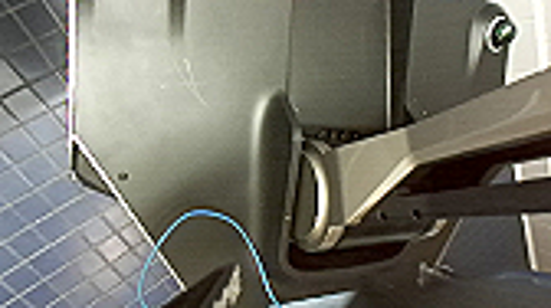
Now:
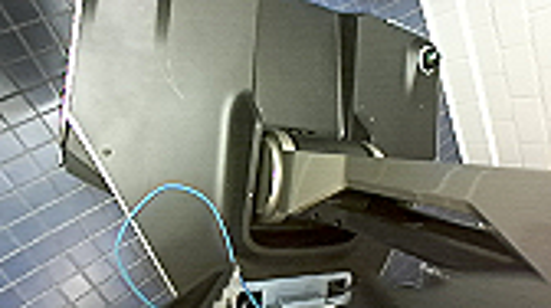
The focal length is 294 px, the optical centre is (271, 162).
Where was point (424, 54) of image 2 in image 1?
[494, 27]
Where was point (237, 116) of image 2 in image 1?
[271, 123]
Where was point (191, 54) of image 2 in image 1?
[214, 48]
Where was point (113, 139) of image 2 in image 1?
[128, 160]
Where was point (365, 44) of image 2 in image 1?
[422, 18]
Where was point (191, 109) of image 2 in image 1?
[217, 118]
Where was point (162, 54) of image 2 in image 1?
[178, 51]
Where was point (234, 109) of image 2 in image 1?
[267, 115]
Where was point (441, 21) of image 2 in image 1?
out of view
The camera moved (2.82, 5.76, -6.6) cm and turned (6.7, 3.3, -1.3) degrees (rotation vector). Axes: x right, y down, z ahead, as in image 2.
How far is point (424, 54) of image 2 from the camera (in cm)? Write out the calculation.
In image 1: (494, 27)
Lens distortion: small
Without the rotation = (494, 27) rotated by (-6.7, -3.3, 1.3) degrees = (462, 75)
Disparity in x = 462 - 424 = 38 px
Pixels from centre = 462 - 271 = 191 px
Depth = (focal length * move right - pixels from centre * move ahead) / disparity = (294 * 2.82 - 191 * (-6.6)) / 38 = (829.08 - (-1260.6)) / 38 = 2089.68 / 38 = 55.0 cm
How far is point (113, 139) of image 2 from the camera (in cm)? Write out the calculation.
In image 1: (128, 160)
Lens distortion: small
Without the rotation = (128, 160) rotated by (-6.7, -3.3, 1.3) degrees = (105, 191)
Disparity in y = 191 - 139 = 52 px
Pixels from centre = 191 - 162 = 29 px
Depth = (focal length * move down - pixels from centre * move ahead) / disparity = (294 * 5.76 - 29 * (-6.6)) / 52 = (1693.44 - (-191.4)) / 52 = 1884.84 / 52 = 36.2 cm
